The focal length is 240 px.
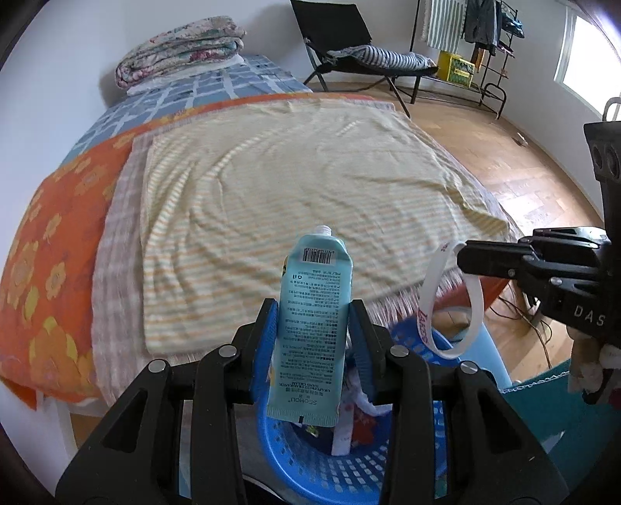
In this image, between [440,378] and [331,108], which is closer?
[440,378]

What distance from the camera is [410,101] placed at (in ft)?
4.980

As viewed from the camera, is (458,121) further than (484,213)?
Yes

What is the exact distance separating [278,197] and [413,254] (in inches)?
7.01

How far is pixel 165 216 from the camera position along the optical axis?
0.262 metres

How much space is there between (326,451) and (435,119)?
6.153ft

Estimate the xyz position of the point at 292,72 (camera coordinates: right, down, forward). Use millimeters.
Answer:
(-147, -1356, 1528)

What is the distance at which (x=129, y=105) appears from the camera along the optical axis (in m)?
0.718

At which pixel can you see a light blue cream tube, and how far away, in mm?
[314,311], 117 mm

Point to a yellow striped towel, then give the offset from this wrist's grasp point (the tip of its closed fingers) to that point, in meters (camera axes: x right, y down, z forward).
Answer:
(303, 187), offset (-0.011, -0.112, 0.180)

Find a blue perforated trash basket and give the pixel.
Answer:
(311, 462)

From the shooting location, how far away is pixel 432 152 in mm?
422

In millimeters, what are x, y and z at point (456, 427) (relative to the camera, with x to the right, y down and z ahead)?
(44, 55, 46)

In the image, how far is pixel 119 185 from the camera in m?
0.307

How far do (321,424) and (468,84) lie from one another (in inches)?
100.69

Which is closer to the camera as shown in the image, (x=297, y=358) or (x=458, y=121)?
(x=297, y=358)

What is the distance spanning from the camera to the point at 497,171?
1.051m

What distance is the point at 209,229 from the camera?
0.845ft

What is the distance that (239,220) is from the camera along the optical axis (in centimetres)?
26.9

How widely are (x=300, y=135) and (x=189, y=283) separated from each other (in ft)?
1.021

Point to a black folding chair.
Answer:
(333, 26)

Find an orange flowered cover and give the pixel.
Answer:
(51, 249)

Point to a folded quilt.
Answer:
(183, 51)
